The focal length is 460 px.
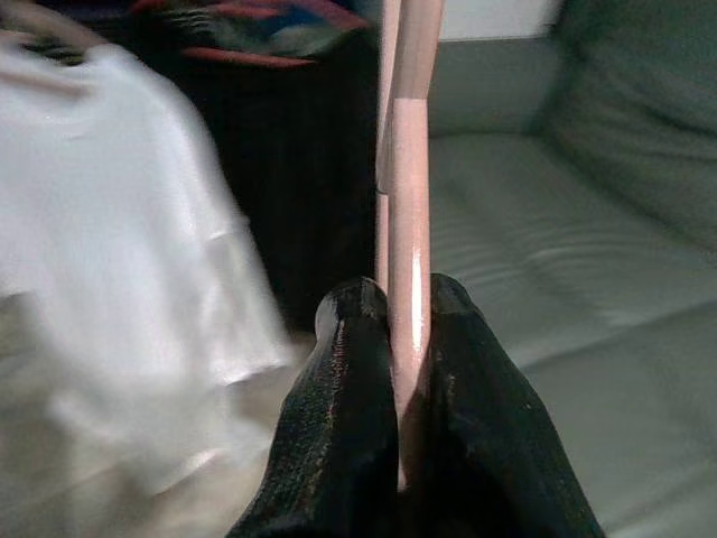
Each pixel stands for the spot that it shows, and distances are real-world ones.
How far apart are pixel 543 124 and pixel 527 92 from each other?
91 millimetres

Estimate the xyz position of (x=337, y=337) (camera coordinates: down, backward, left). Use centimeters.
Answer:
(1.2, -7.2, 0.3)

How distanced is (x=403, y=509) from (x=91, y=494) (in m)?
0.956

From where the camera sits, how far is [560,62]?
0.948 m

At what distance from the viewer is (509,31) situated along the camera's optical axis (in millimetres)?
943

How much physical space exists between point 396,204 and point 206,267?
48.5cm

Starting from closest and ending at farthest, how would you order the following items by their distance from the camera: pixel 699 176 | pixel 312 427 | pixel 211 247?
pixel 312 427 < pixel 211 247 < pixel 699 176

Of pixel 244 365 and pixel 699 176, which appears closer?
pixel 244 365

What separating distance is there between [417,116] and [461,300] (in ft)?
0.114

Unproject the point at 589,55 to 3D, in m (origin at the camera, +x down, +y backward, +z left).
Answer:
(-0.433, -0.923, -0.481)

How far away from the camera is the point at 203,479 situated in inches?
31.69

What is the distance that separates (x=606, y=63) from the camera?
0.876 m

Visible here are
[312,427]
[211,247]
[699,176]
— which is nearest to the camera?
[312,427]

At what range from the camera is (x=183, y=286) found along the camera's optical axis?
57.8 centimetres

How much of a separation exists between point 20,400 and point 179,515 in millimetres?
344

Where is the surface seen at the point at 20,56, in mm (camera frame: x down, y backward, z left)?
(-225, -486, 361)

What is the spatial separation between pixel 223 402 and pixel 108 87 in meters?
0.508

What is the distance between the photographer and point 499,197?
81.3cm

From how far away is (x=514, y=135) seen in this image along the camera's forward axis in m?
0.984

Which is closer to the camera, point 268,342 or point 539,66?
point 268,342

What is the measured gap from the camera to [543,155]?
0.913m

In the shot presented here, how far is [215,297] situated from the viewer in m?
0.545

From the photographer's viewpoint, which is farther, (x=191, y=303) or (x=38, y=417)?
(x=38, y=417)
